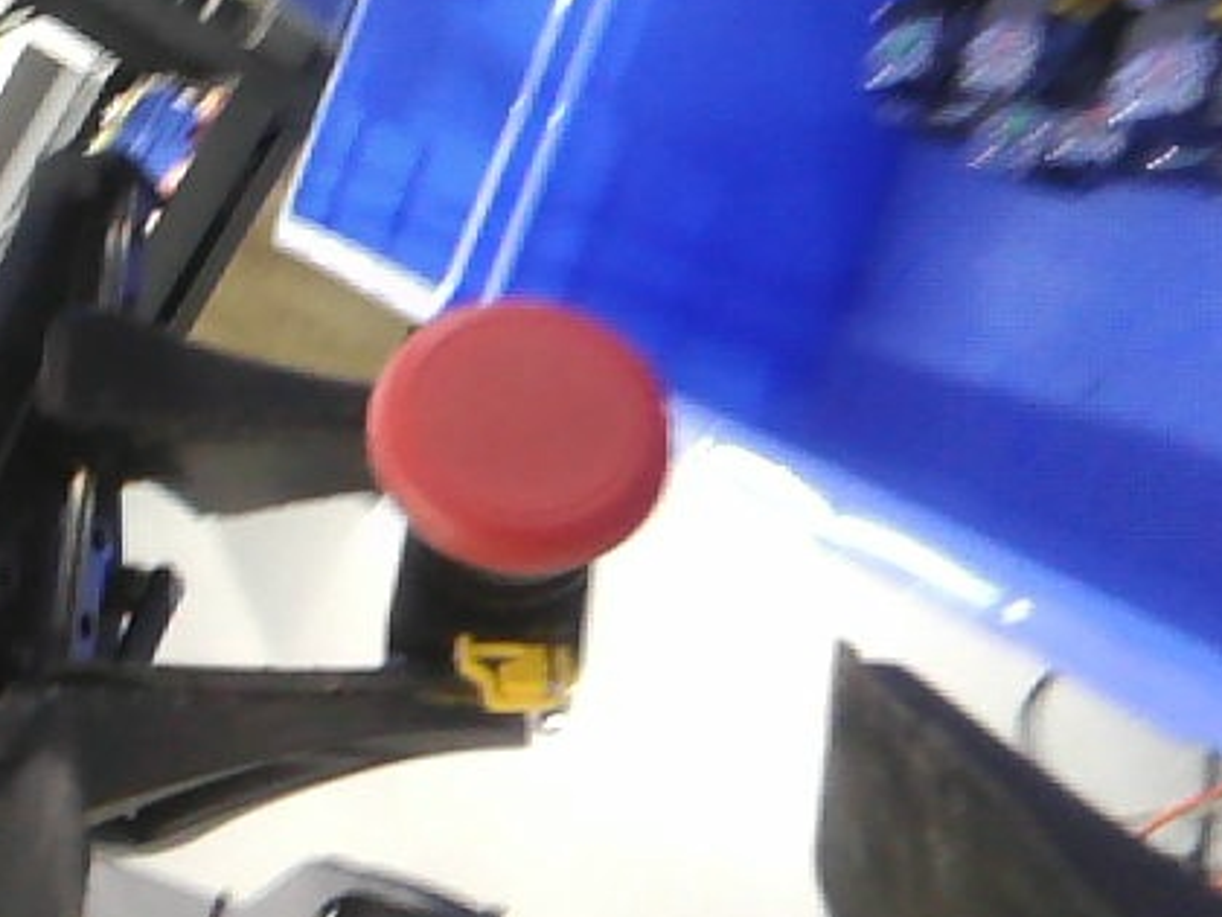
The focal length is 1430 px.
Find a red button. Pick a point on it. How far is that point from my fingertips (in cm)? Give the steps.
Where the fingertips would meet: at (457, 785), depth ≈ 11.7 cm
Red button: at (519, 426), depth ≈ 17.7 cm
Ahead = object depth − fingertip depth = 17.7 − 11.7 = 6.0 cm
Right of the fingertips ≈ 0.9 cm
Down from the fingertips ≈ -2.8 cm
Straight-line distance = √(ahead² + right² + down²) = √(6.0² + 0.9² + (-2.8)²) = 6.7 cm
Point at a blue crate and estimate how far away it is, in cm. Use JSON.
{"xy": [1080, 409], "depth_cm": 50.5}
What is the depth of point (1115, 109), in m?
0.458
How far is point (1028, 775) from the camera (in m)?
0.093
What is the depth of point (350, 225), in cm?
103.9
